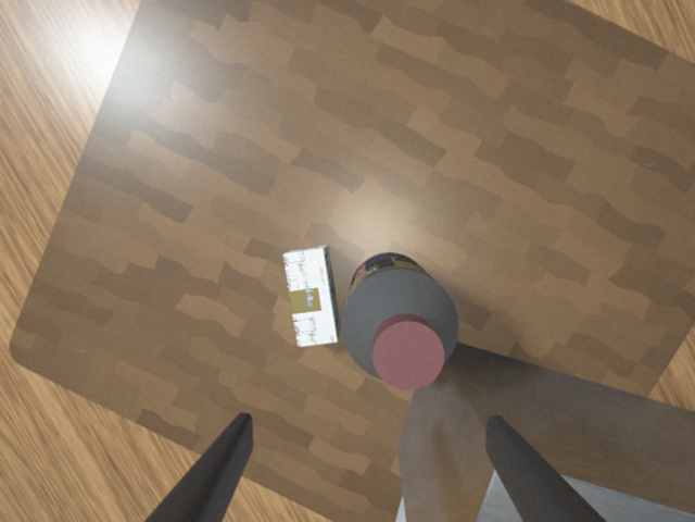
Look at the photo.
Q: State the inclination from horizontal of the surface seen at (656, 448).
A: 90 deg
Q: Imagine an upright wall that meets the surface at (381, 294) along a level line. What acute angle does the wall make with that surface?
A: 33 deg
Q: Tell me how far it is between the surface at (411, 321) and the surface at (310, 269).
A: 121mm
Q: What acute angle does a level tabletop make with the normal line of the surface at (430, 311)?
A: 33 deg
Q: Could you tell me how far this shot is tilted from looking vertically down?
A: 7 deg
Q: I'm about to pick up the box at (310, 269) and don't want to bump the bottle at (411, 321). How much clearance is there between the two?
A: 11mm
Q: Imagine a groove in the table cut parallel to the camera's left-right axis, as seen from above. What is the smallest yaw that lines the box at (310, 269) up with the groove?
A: 82 deg
